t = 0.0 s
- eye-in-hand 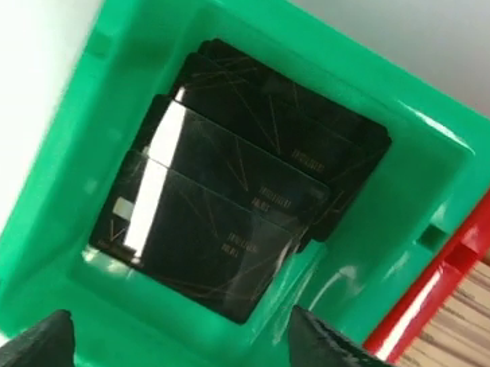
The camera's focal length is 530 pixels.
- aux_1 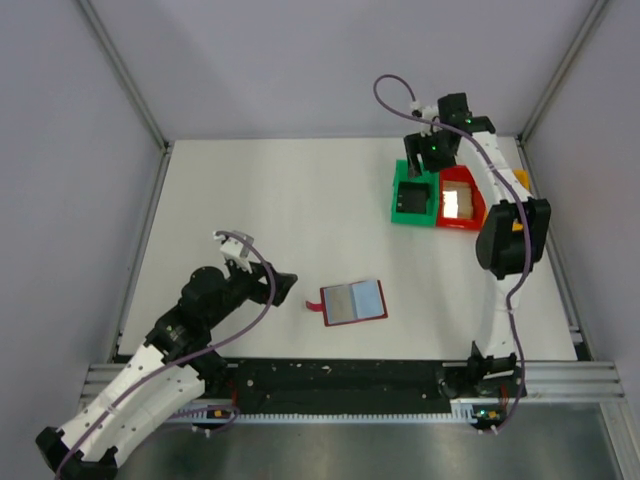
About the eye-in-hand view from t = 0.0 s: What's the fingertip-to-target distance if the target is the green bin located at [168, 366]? 4 in
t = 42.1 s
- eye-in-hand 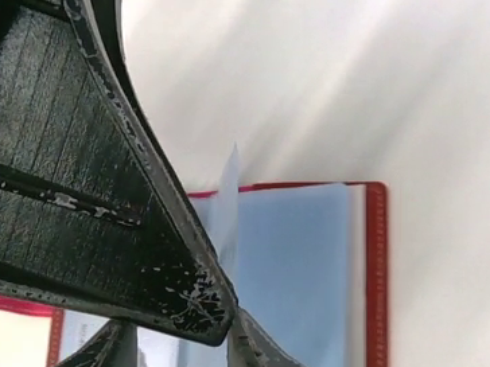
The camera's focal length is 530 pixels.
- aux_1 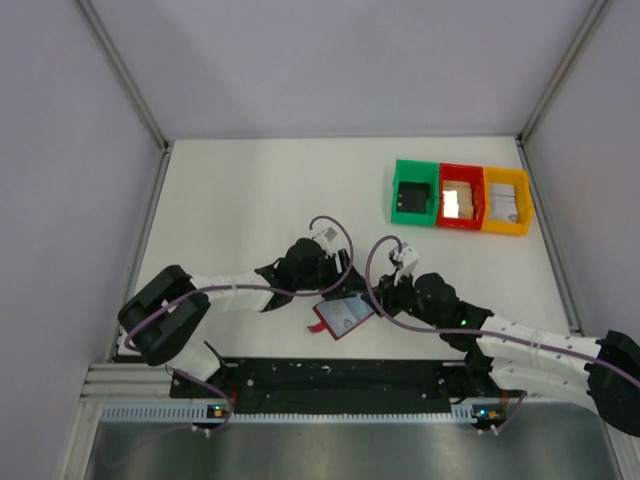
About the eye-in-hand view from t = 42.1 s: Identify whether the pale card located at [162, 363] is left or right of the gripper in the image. left
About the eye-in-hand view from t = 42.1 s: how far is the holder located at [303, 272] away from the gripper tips 3 in
